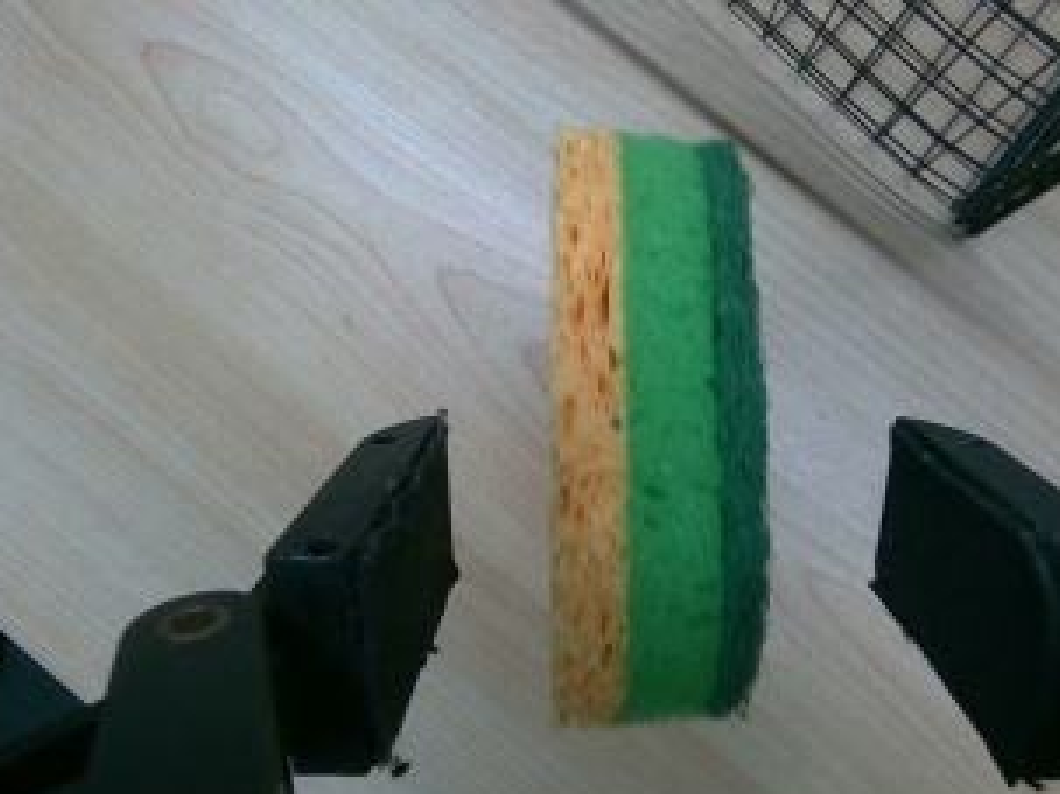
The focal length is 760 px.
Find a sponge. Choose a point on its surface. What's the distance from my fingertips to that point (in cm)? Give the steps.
Where the fingertips would meet: at (660, 463), depth ≈ 11.2 cm
Sponge: at (655, 348), depth ≈ 9.1 cm
Ahead = object depth − fingertip depth = 9.1 − 11.2 = -2.1 cm
Right of the fingertips ≈ -0.2 cm
Down from the fingertips ≈ -1.5 cm
Total distance = √(ahead² + right² + down²) = √((-2.1)² + (-0.2)² + (-1.5)²) = 2.6 cm
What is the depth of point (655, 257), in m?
0.093
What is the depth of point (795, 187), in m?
0.195
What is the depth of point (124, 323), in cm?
18.9
